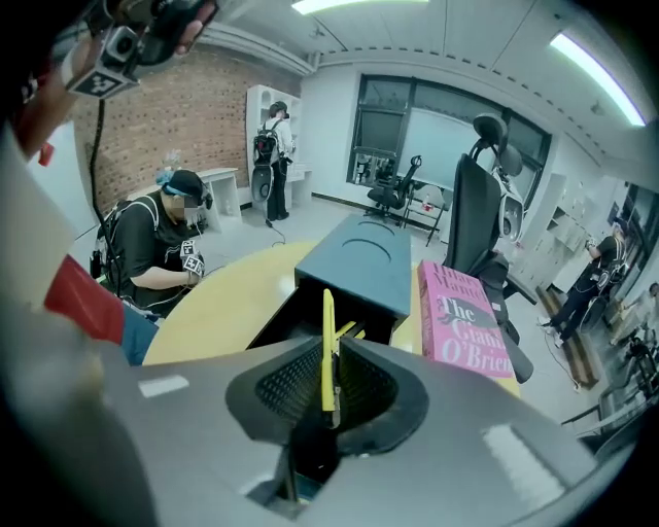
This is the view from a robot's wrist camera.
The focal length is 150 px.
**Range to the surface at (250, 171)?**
7.0 feet

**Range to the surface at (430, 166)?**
7.2 feet

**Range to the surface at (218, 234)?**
5.6 feet

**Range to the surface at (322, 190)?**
10.4 feet

